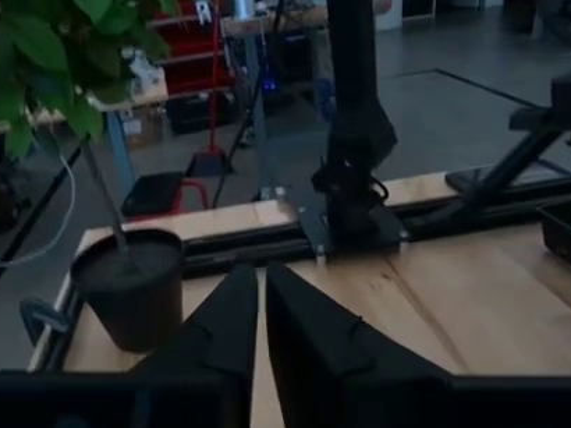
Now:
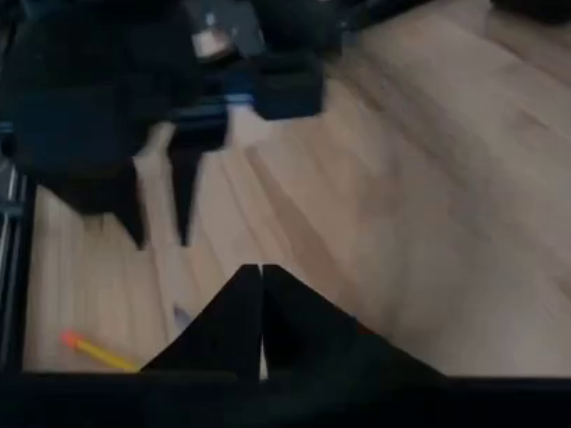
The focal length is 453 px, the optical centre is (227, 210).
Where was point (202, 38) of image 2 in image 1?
[268, 205]
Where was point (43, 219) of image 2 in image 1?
[82, 339]
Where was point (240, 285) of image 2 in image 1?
on the gripper
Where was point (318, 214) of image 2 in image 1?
hidden
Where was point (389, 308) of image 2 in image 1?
out of view
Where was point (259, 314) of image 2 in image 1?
on the gripper
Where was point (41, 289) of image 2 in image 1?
hidden
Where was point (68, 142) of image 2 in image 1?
moved
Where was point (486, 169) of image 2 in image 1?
hidden
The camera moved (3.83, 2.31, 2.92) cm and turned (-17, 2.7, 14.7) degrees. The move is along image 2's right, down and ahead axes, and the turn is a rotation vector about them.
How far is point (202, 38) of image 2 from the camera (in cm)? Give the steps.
In image 1: (268, 205)
Lens distortion: small
Corrected for the turn = (268, 205) rotated by (17, -2.7, -14.7) degrees = (228, 60)
Parallax in x = 228 - 202 = 26 px
Pixels from centre = 228 - 227 = 1 px
Depth = (focal length × move right - pixels from centre × move ahead) / parallax = (453 × 3.83 - 1 × 2.92) / 26 = (1734.99 - 2.92) / 26 = 1732.07 / 26 = 66.6 cm
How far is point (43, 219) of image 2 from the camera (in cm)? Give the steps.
In image 1: (82, 339)
Lens distortion: small
Corrected for the turn = (82, 339) rotated by (17, -2.7, -14.7) degrees = (86, 237)
Parallax in x = 86 - 43 = 43 px
Pixels from centre = 86 - 227 = -141 px
Depth = (focal length × move right - pixels from centre × move ahead) / parallax = (453 × 3.83 - (-141) × 2.92) / 43 = (1734.99 - (-411.72)) / 43 = 2146.71 / 43 = 49.9 cm
